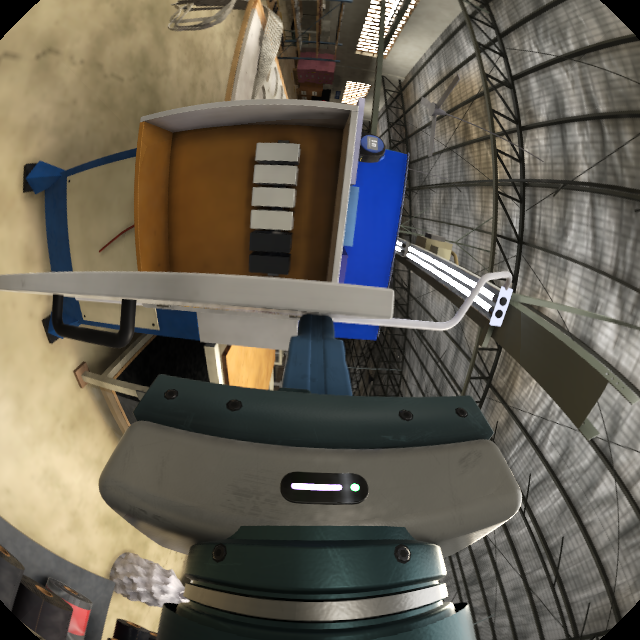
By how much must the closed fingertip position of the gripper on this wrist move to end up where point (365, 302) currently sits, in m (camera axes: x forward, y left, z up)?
(-0.037, -0.026, 0.014)

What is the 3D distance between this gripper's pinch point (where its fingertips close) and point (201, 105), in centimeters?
56.3

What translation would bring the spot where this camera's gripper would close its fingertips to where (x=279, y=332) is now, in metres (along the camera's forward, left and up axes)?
(0.624, 0.123, -0.033)

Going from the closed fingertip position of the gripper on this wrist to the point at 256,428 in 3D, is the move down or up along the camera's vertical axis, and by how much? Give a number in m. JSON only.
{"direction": "down", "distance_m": 0.023}

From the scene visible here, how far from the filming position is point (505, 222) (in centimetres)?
391.6

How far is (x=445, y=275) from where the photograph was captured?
144.1 centimetres

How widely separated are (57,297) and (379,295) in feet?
0.875

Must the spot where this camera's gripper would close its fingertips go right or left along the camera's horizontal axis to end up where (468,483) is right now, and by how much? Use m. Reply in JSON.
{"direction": "right", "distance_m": 0.040}

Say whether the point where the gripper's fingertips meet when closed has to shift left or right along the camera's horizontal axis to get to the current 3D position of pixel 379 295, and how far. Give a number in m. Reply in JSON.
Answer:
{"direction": "right", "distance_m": 0.033}

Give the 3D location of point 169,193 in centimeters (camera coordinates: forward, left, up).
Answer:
(57.2, 42.2, 35.5)

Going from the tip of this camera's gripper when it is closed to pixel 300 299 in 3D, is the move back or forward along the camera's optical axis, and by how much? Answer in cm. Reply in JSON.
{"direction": "back", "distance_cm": 3.9}

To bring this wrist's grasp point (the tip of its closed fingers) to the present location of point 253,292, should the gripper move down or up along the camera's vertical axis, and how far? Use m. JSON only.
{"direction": "up", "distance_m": 0.019}

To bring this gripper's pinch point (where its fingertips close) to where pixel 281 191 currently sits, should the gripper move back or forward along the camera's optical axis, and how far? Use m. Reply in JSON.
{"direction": "forward", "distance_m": 0.367}

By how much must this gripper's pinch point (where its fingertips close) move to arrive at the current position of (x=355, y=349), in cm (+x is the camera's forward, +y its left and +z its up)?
(2306.6, -325.6, -269.8)

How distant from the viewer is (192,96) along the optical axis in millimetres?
1460

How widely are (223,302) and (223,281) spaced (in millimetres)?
11

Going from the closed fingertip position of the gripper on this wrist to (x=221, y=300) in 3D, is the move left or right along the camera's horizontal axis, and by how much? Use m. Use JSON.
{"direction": "left", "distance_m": 0.047}

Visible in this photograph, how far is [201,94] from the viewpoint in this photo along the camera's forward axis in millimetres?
1581

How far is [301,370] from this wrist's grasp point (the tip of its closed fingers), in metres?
0.060
